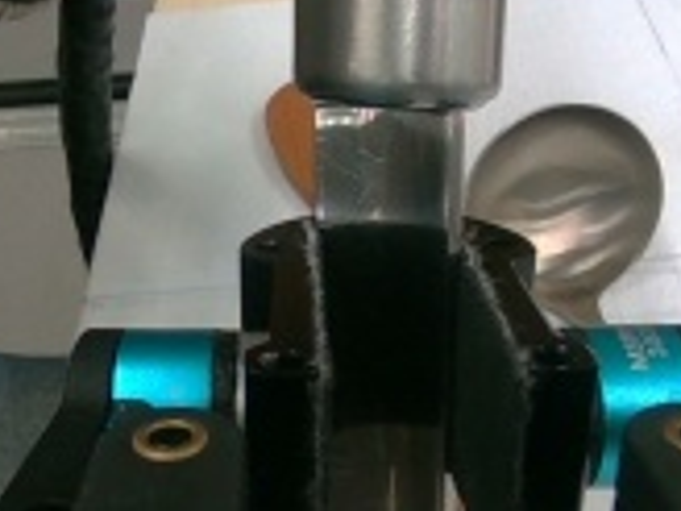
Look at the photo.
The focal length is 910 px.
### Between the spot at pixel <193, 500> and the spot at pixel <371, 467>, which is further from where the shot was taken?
the spot at pixel <371, 467>

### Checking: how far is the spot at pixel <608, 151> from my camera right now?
30.8 cm

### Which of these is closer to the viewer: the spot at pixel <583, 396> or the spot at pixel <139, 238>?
the spot at pixel <583, 396>

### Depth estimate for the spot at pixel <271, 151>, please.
38.2 cm

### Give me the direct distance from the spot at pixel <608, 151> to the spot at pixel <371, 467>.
24.0 cm

